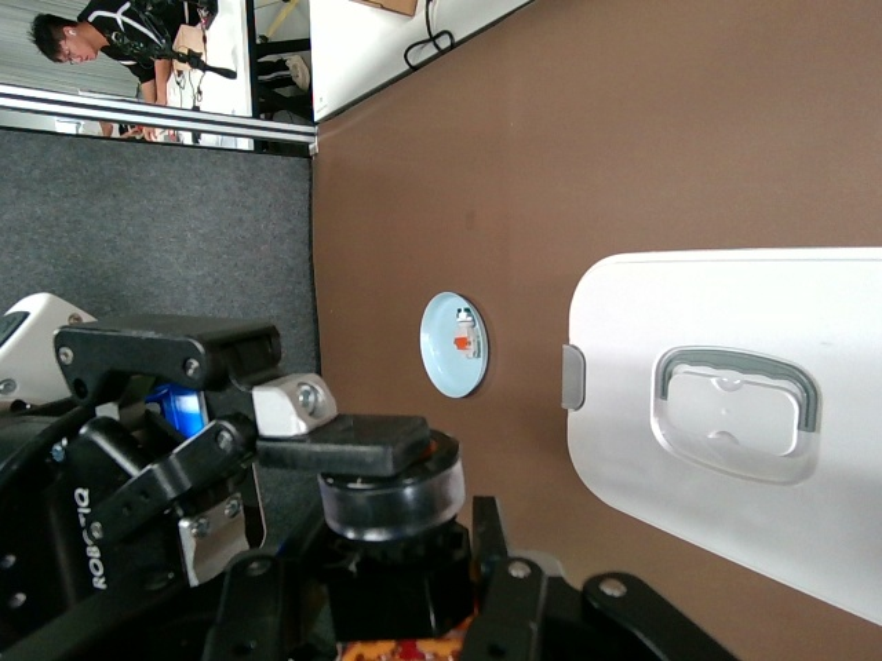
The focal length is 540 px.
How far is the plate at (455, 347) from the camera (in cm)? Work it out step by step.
Actual size ~ 18.3 cm
Edges: (454, 294), (454, 397)
Size in the image = 397 - 294 = 103 px
Depth = focal length * actual size / size in the image = 540 * 18.3 / 103 = 95.9 cm
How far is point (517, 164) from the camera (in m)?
0.78
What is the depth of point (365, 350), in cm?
124.1
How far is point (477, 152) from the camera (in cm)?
85.7
